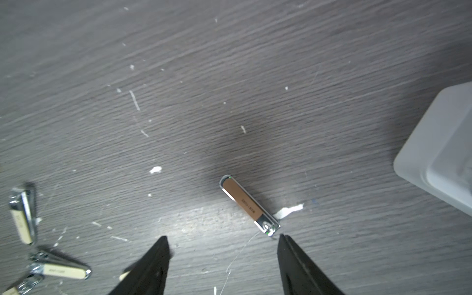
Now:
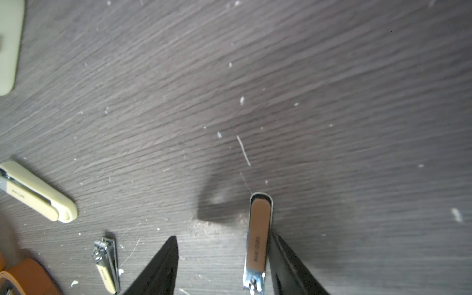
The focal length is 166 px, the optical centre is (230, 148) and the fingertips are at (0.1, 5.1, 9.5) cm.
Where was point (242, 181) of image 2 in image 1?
[135, 122]
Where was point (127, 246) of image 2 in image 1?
[46, 193]
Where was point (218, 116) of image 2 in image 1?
[117, 78]
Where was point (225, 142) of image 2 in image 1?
[123, 95]
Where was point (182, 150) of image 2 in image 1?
[93, 103]
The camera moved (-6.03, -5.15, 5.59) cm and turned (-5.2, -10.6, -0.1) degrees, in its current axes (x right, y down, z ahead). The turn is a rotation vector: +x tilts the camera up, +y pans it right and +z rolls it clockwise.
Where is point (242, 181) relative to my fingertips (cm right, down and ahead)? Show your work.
Same point in image 1: (135, 122)
Lens distortion: small
Corrected for the turn = (135, 122) rotated by (5.2, 10.6, 0.1) degrees = (171, 109)
Shift in y = 109 - 181 = -72 px
Pixels from centre = 109 - 148 = -39 px
Depth = (focal length * move down - pixels from centre * move ahead) / shift = (166 * (-5.15) - (-39) * 5.59) / (-72) = (-854.9 - (-218.01)) / (-72) = -636.89 / (-72) = 8.8 cm
Right of the camera = (x - centre x) * depth / focal length = (242 - 230) * 8.8 / 166 = 0.6 cm
Down from the camera = (y - centre y) * depth / focal length = (181 - 148) * 8.8 / 166 = 1.7 cm
Offset = (right, down, depth) - fingertips = (0.6, 1.7, 8.8) - (0.1, 5.1, 9.5) = (0.5, -3.4, -0.7) cm
Between the fingers? no
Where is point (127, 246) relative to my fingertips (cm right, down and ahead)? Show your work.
Same point in image 1: (46, 193)
Lens distortion: small
Corrected for the turn = (46, 193) rotated by (5.2, 10.6, 0.1) degrees = (106, 171)
Shift in y = 171 - 246 = -75 px
Pixels from centre = 171 - 148 = 23 px
Depth = (focal length * move down - pixels from centre * move ahead) / shift = (166 * (-5.15) - 23 * 5.59) / (-75) = (-854.9 - 128.57) / (-75) = -983.47 / (-75) = 13.1 cm
Right of the camera: about -8.1 cm
Down from the camera: about 7.3 cm
Offset = (right, down, depth) - fingertips = (-8.1, 7.3, 13.1) - (0.1, 5.1, 9.5) = (-8.2, 2.2, 3.6) cm
Between the fingers? no
